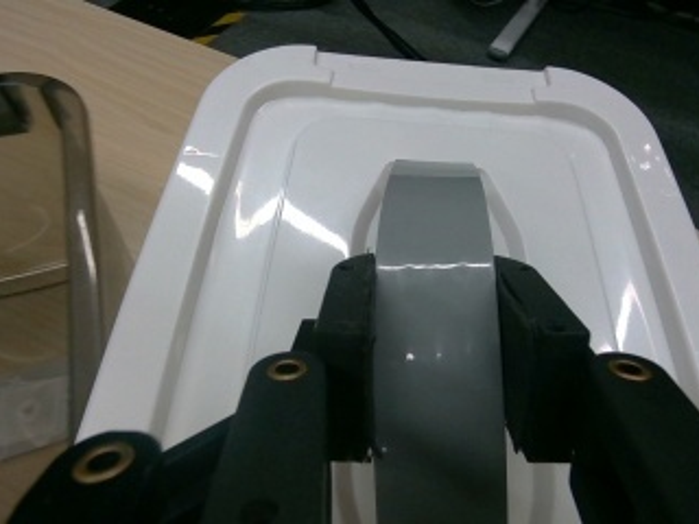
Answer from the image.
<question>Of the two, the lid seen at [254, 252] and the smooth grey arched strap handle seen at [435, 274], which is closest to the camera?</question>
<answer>The smooth grey arched strap handle</answer>
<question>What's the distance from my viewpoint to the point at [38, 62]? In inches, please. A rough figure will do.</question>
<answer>18 in</answer>
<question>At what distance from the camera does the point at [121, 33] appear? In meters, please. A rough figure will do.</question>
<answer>0.49 m</answer>
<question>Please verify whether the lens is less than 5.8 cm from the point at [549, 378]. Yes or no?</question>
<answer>No</answer>
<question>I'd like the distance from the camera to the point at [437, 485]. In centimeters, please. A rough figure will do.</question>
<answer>8 cm</answer>
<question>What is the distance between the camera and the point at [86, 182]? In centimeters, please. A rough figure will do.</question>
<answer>21 cm</answer>
